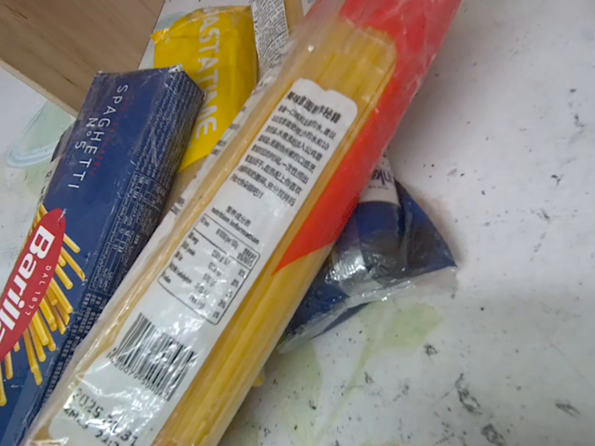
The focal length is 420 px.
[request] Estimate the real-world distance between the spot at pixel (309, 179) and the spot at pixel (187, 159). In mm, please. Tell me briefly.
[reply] From the spot at pixel (309, 179) to the spot at pixel (187, 159) it is 129 mm.
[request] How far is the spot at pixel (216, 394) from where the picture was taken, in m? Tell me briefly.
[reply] The camera is separated from the spot at pixel (216, 394) by 0.159 m.
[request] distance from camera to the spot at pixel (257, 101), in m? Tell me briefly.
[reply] The spot at pixel (257, 101) lies at roughly 0.186 m from the camera.
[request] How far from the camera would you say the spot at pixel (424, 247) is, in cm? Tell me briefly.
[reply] Seen from the camera, the spot at pixel (424, 247) lies at a depth of 17.2 cm.
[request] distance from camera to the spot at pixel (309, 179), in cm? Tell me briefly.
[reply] The z-distance from the camera to the spot at pixel (309, 179) is 15.7 cm.
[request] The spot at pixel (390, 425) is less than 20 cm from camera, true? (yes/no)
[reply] yes
